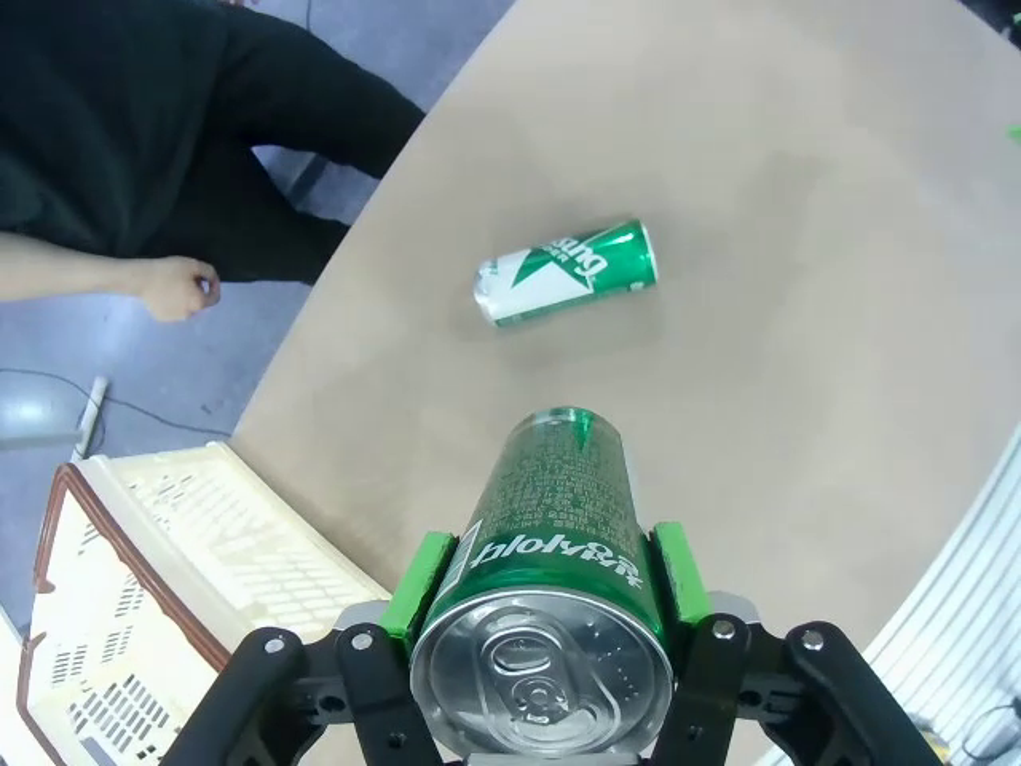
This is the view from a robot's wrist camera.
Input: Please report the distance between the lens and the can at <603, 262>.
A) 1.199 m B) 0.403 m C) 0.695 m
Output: B)
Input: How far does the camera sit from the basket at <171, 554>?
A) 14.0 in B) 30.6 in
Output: A)
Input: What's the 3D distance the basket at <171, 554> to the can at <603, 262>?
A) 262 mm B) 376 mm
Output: B)
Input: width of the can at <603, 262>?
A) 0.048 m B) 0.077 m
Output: A)
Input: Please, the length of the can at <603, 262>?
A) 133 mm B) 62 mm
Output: A)
